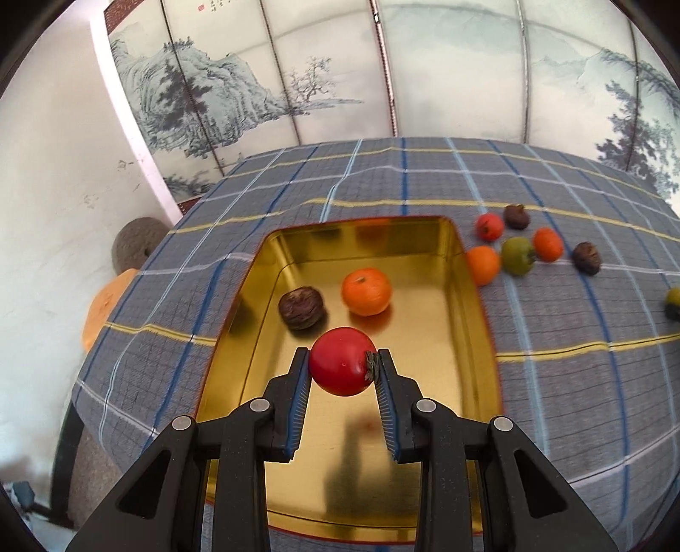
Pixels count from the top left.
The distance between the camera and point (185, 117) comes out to 98.7 centimeters.
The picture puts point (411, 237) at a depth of 23.8 centimeters.
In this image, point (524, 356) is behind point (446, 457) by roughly 10.8 centimeters.
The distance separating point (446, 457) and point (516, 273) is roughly 21.4 centimeters.
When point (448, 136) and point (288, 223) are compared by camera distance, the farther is point (448, 136).
